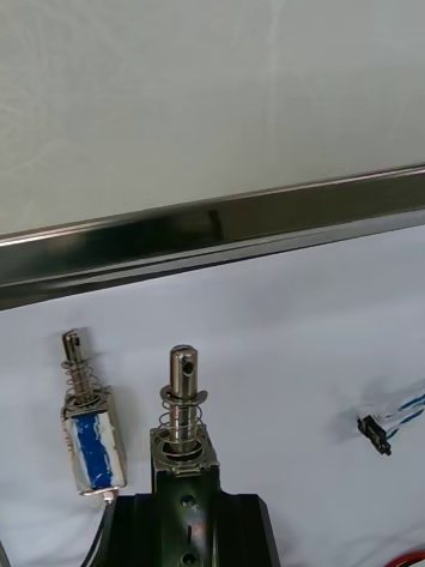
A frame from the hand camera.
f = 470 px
How far does the metal tray @ x=212, y=229 lie from the point of view of this shot? Answer: 12 centimetres
Could you tell me how far apart the spot at x=297, y=283 and the metal tray @ x=212, y=229 really are? Answer: 5 centimetres
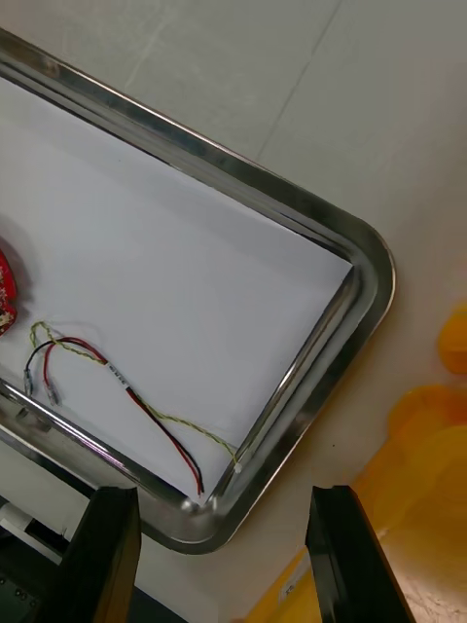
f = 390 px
How far does the spot at x=227, y=22 lie from the point of view of this shot? Answer: 23 centimetres
Could you tell me how far apart the spot at x=271, y=88 and the spot at x=411, y=587 really are? Answer: 35 centimetres
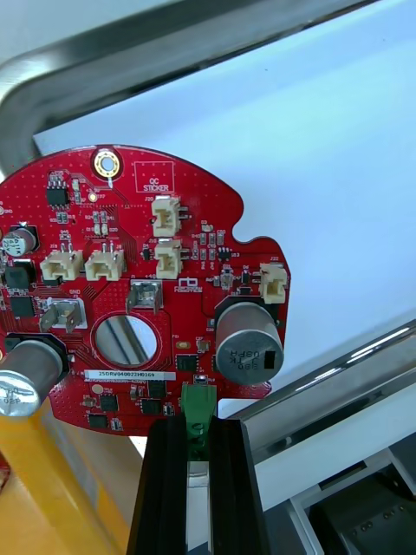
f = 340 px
How far does the spot at x=323, y=427 lie from the point of view of this shot? Answer: 23 centimetres
Could you tell me how far apart the spot at x=323, y=427 and the spot at x=14, y=164 really are? Answer: 24 centimetres
